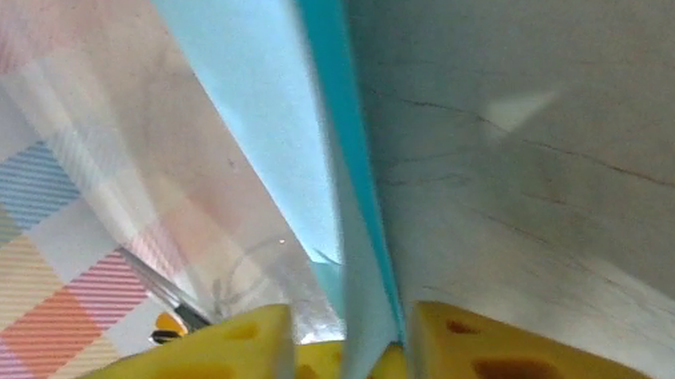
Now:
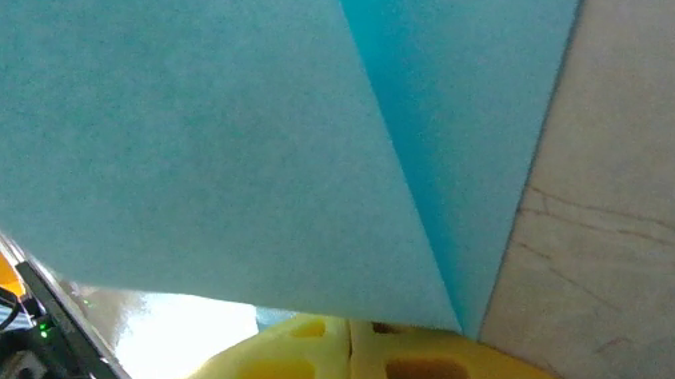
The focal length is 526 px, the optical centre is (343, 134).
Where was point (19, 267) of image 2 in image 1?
[178, 311]
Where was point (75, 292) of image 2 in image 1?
[214, 303]
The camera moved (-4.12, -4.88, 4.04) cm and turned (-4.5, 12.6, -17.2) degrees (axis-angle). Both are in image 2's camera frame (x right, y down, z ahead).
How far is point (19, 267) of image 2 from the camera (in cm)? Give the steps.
In image 1: (178, 311)
Lens distortion: small
Without the rotation = (178, 311) rotated by (4.5, -12.6, 17.2) degrees = (1, 204)
Disparity in y = 204 - 267 = -63 px
Pixels from centre = 204 - 134 = 70 px
Depth = (focal length · move down - pixels from centre · move ahead) / disparity = (526 · (-4.88) - 70 · 4.04) / (-63) = (-2566.88 - 282.8) / (-63) = -2849.68 / (-63) = 45.2 cm
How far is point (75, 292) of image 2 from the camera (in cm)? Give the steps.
In image 1: (214, 303)
Lens distortion: small
Without the rotation = (214, 303) rotated by (4.5, -12.6, 17.2) degrees = (45, 206)
Disparity in y = 206 - 292 = -86 px
Pixels from centre = 206 - 134 = 72 px
Depth = (focal length · move down - pixels from centre · move ahead) / disparity = (526 · (-4.88) - 72 · 4.04) / (-86) = (-2566.88 - 290.88) / (-86) = -2857.76 / (-86) = 33.2 cm
